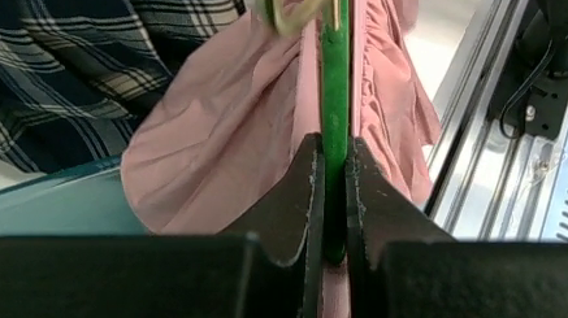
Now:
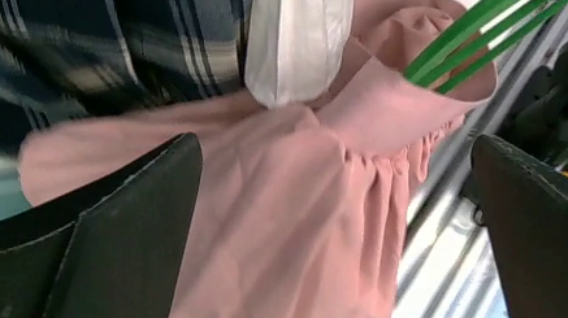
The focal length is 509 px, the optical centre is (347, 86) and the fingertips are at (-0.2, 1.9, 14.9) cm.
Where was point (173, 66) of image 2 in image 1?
[185, 30]
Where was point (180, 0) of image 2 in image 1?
out of view
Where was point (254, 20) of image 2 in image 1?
out of view
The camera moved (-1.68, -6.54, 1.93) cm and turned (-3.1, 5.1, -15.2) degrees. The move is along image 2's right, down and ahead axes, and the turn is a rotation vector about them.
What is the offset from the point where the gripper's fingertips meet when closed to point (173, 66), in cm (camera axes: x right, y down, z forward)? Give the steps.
Match in image 1: (185, 30)
Lens distortion: small
Without the rotation = (185, 30) rotated by (3.1, -5.1, 15.2) degrees = (157, -49)
Shift in y = -49 - 66 = -115 px
Pixels from centre = -49 - 86 = -135 px
Depth = (focal length × move down - pixels from centre × move ahead) / shift = (509 × (-6.54) - (-135) × 1.93) / (-115) = (-3328.86 - (-260.55)) / (-115) = -3068.31 / (-115) = 26.7 cm
Right of the camera = (x - centre x) × depth / focal length = (173 - 347) × 26.7 / 509 = -9.1 cm
Down from the camera = (y - centre y) × depth / focal length = (66 - 86) × 26.7 / 509 = -1.0 cm
From the fingertips = (right, down, depth) - fingertips = (-9.1, -1.0, 26.7) - (-0.2, 1.9, 14.9) = (-8.9, -2.9, 11.8) cm
Would closing now pinch that exact spot? no
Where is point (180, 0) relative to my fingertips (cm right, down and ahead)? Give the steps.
Match in image 1: out of view, so can't triangulate
Estimated depth ≈ 21.8 cm
Right of the camera = (x - centre x) × depth / focal length = (180 - 347) × 21.8 / 509 = -7.2 cm
Down from the camera = (y - centre y) × depth / focal length = (0 - 86) × 21.8 / 509 = -3.7 cm
From the fingertips = (right, down, depth) - fingertips = (-7.2, -3.7, 21.8) - (-0.2, 1.9, 14.9) = (-7.0, -5.6, 6.9) cm
Would closing now pinch that exact spot? no
